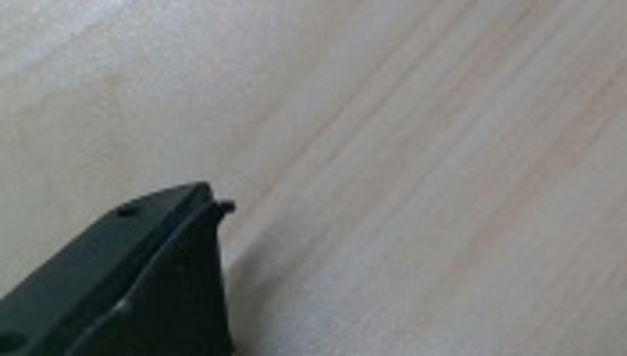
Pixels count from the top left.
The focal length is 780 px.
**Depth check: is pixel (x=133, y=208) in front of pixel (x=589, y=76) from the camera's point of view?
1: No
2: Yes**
2

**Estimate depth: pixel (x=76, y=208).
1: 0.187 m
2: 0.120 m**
2

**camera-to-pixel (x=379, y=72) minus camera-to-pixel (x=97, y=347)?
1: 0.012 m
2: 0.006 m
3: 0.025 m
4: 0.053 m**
4

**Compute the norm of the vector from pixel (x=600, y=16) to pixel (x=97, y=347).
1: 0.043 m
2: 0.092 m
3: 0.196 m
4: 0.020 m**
2

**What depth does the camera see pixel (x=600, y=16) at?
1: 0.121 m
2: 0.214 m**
1

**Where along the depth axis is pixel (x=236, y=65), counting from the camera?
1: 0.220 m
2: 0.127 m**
2

